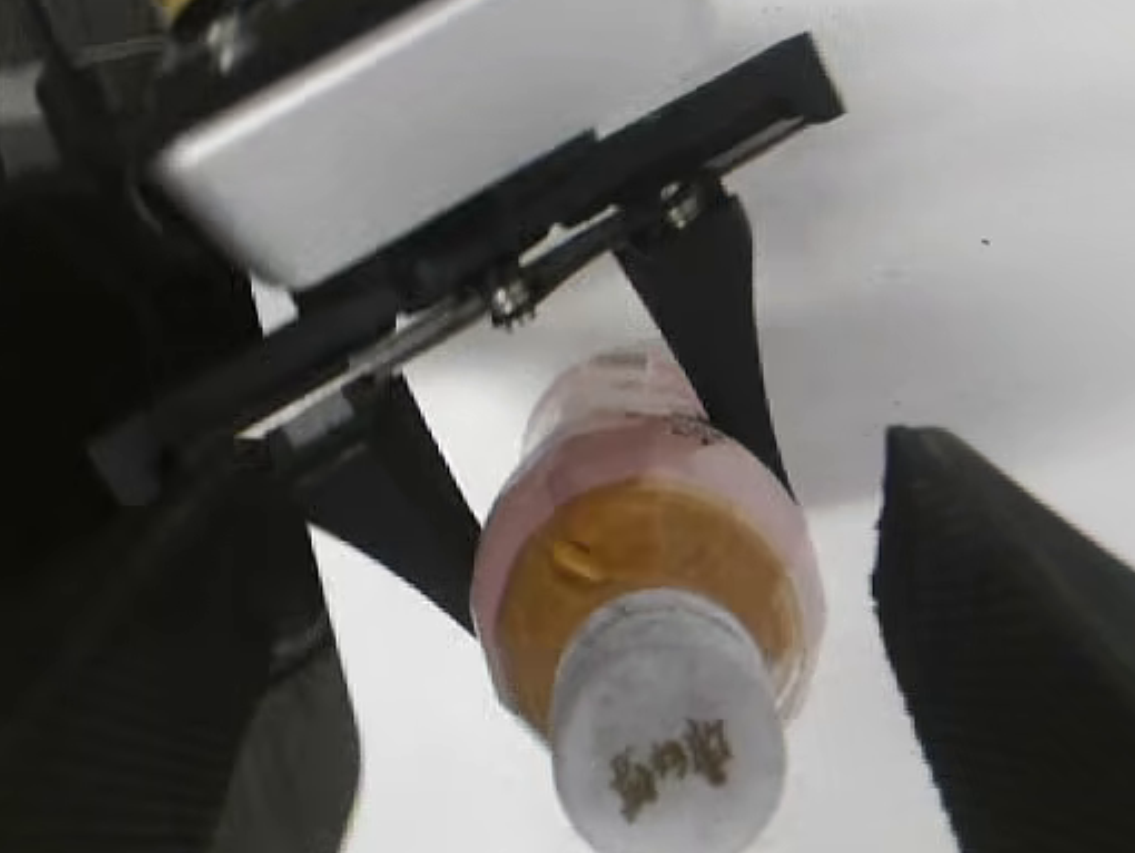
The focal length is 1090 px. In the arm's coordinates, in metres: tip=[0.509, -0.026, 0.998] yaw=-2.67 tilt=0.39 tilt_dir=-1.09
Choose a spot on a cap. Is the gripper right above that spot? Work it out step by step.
Cap: pixel (668, 740)
Where the gripper would land: (579, 411)
Offset right in the picture ~ 0.010 m
Offset up in the picture ~ -0.027 m
Picture right, in the arm's axes = (cos(yaw), sin(yaw)) = (cos(-2.67), sin(-2.67)) = (-0.891, -0.454)
Picture up, in the arm's axes = (-sin(yaw), cos(yaw)) = (0.454, -0.891)
Move = offset right * picture right + offset up * picture up = 0.010 * (-0.891, -0.454) + (-0.027) * (0.454, -0.891) = (-0.021, 0.020) m
Goal = tip + move = (0.509, -0.026) + (-0.021, 0.020) = (0.488, -0.006) m
Distance to move = sqrt((-0.021)**2 + 0.020**2) = 0.029 m
Lined up (within 0.02 m)? 0.029 >= 0.02, so no
